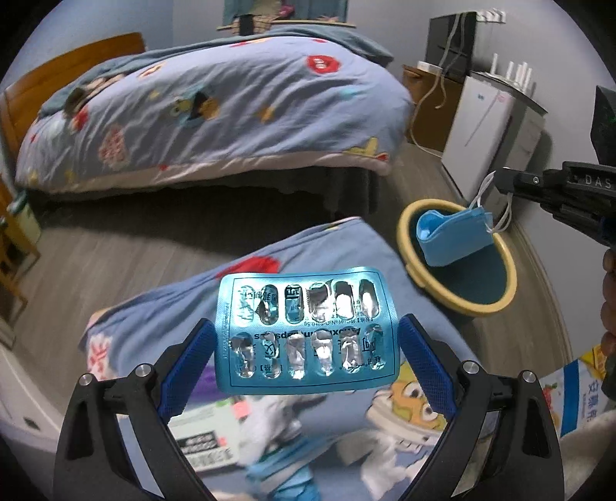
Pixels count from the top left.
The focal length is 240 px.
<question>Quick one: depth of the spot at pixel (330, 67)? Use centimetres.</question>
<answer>Close to 39.2 cm.</answer>
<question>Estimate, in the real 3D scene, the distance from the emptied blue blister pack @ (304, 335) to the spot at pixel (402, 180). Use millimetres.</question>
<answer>I'd say 1034 mm.</answer>
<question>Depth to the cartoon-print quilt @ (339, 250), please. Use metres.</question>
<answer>Looks like 0.366 m.</answer>
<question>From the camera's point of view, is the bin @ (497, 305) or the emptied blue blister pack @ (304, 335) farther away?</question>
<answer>That would be the bin.</answer>
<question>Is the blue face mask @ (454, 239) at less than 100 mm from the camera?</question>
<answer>No</answer>
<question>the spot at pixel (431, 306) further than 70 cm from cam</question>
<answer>No</answer>
